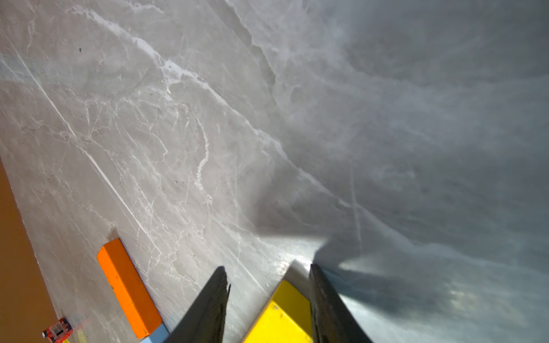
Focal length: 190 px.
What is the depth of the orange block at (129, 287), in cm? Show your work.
Real span ≈ 2.9 cm
Edge pixels: (115, 295), (142, 281)
Span in the image = √((142 - 115)² + (295 - 281)²) = 30 px
Distance from the camera = focal length · real span / span in the image = 190 · 2.9 / 30 = 18.4 cm
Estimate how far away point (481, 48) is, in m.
0.06
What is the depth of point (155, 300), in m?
0.18
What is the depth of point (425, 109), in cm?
6.4
